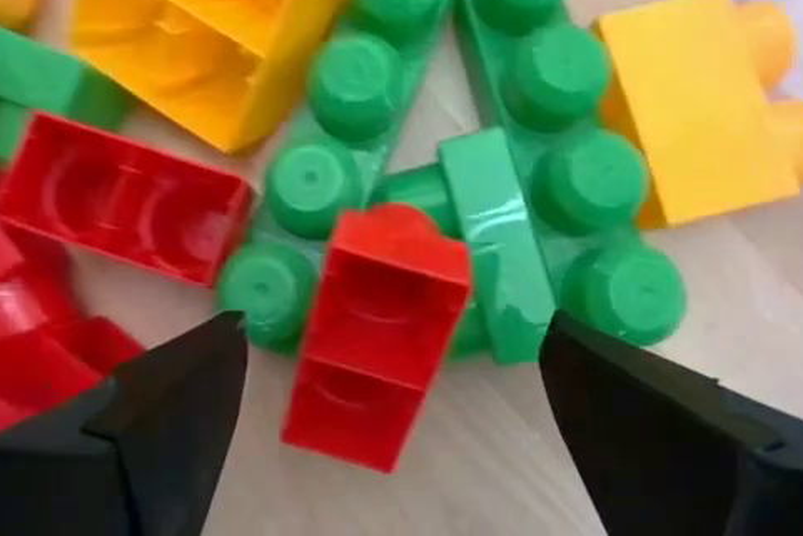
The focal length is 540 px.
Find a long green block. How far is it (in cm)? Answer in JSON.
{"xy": [369, 67], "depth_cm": 15.4}
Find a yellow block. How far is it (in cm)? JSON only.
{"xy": [737, 149], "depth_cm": 14.7}
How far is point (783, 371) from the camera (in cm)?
16.8
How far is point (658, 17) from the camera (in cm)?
15.3
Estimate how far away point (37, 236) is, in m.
0.159
